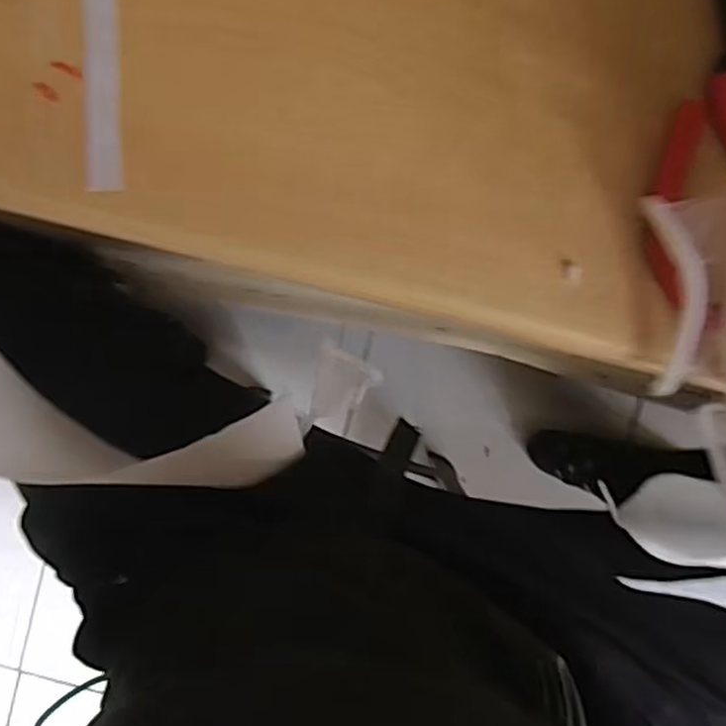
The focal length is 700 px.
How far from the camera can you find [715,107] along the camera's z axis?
1.057 feet

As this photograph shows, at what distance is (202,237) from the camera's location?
0.300m

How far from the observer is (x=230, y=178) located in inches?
12.04

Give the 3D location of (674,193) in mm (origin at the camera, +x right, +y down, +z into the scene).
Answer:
(122, -66, 317)

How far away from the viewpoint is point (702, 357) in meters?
0.327

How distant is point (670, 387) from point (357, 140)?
0.546ft

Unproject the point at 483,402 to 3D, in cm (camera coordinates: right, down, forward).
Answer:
(16.3, 6.1, 104.5)

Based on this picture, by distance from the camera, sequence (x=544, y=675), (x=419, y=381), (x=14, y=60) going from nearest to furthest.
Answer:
1. (x=14, y=60)
2. (x=544, y=675)
3. (x=419, y=381)

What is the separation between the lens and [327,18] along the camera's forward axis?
0.311 metres

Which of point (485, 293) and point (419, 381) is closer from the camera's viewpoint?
point (485, 293)

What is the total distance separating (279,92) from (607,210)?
0.480 feet

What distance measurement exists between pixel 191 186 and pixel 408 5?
0.116m

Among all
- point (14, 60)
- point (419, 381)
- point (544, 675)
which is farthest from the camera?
point (419, 381)

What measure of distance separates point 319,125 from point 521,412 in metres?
0.772

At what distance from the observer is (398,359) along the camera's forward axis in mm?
1036

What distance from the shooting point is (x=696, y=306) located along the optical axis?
0.305 m

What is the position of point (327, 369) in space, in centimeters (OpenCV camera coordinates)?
(-6.1, 1.4, 105.2)

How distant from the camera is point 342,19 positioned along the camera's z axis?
0.312m

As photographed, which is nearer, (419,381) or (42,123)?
(42,123)

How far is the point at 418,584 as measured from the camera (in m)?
0.462

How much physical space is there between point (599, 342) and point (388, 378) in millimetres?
725

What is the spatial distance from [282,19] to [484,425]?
80.6 centimetres

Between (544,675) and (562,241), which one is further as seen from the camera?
(544,675)
